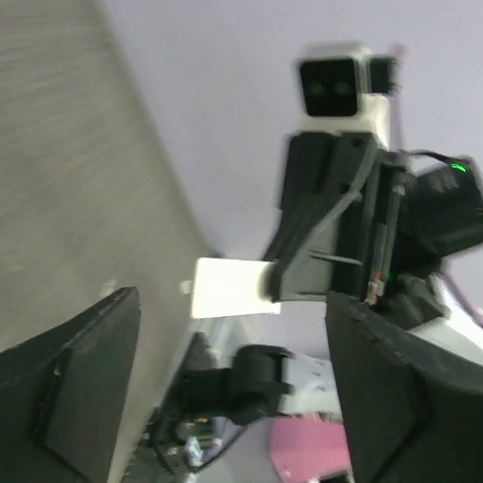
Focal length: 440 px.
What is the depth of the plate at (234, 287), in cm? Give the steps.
Physical size ≈ 2.4 cm
Edge pixels: (235, 260), (235, 315)
Apparent size = 315 - 260 = 55 px
Distance = focal length × physical size / apparent size = 440 × 2.4 / 55 = 19.2 cm
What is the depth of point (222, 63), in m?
0.656
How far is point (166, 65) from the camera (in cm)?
67.1
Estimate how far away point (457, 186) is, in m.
0.306
